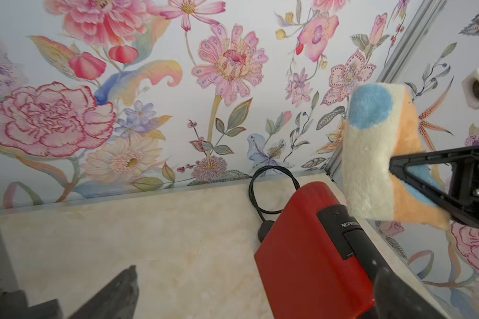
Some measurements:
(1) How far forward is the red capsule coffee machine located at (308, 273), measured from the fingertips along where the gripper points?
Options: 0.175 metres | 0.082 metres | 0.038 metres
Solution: 0.175 metres
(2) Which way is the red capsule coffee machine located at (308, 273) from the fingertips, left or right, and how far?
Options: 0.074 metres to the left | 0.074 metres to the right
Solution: 0.074 metres to the right
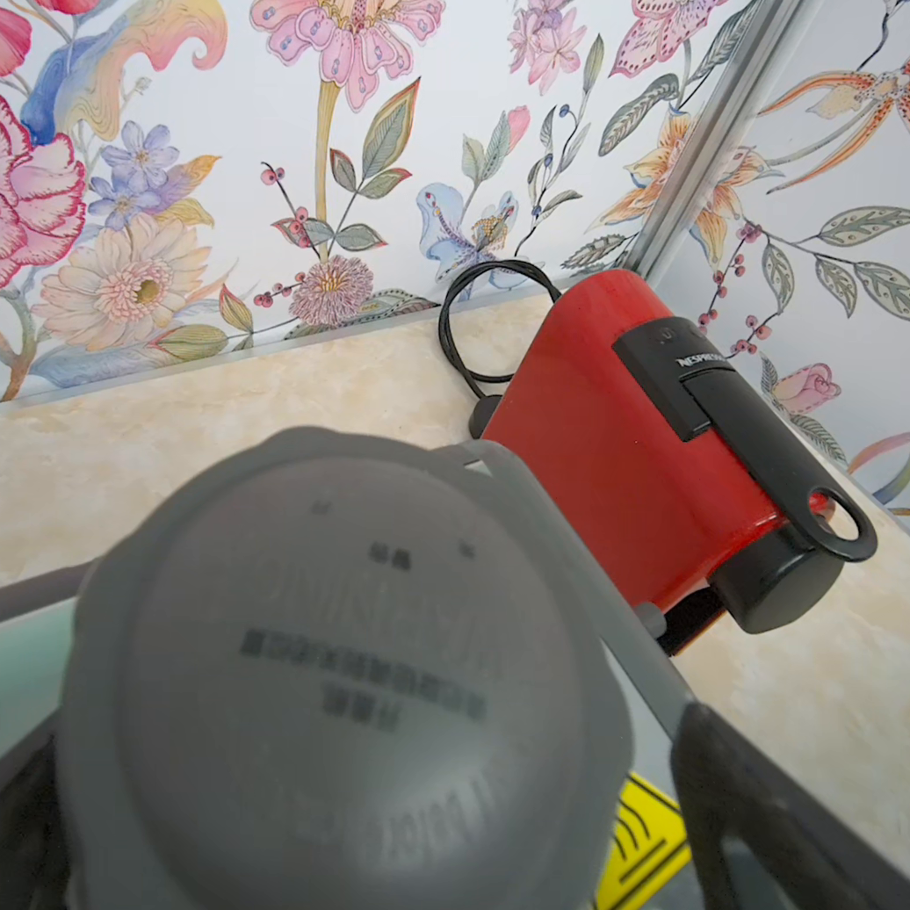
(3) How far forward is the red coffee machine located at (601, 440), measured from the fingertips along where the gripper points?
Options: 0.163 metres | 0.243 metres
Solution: 0.243 metres
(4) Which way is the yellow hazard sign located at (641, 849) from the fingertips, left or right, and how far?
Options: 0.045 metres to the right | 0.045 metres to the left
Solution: 0.045 metres to the right
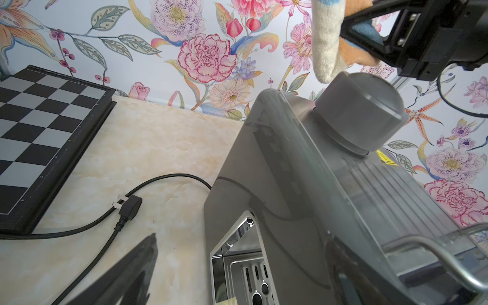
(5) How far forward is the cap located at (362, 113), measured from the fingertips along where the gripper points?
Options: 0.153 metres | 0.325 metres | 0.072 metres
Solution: 0.072 metres
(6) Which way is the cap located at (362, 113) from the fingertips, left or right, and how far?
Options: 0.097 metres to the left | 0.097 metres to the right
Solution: 0.097 metres to the right
